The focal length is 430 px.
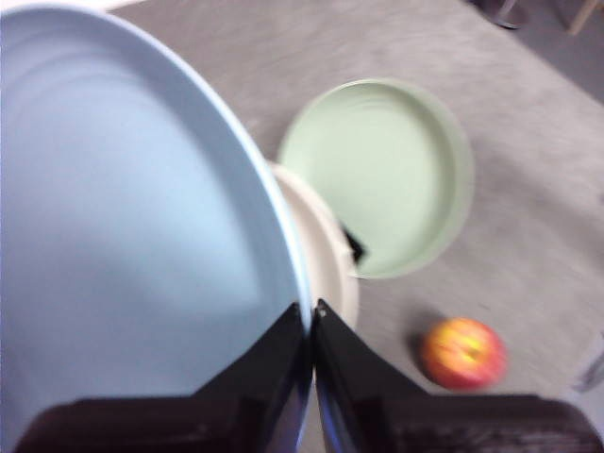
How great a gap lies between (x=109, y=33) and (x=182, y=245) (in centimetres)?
7.2

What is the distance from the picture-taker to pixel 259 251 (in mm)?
142

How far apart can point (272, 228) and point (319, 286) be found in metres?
0.188

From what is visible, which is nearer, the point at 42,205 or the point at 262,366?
the point at 262,366

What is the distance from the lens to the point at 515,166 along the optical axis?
61.5 cm

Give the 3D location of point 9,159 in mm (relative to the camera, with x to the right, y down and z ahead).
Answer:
(-119, -27, 171)

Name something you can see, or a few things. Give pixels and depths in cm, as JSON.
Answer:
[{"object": "plate", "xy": [124, 218], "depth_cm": 16.1}]

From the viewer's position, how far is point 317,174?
1.432 ft

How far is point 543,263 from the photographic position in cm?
53.7

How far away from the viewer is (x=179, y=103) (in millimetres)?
139

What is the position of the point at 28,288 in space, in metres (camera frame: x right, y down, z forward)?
(-0.118, 0.026, 0.182)

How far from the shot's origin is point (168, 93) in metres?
0.140

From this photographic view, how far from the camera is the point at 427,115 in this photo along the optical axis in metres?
0.389

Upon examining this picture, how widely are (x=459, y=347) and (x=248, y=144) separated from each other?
0.349m

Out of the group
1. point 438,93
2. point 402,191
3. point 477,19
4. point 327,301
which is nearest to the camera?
point 327,301

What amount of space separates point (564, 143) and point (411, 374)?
0.460 metres

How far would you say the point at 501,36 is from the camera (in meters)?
0.781

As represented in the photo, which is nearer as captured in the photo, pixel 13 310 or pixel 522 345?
pixel 13 310
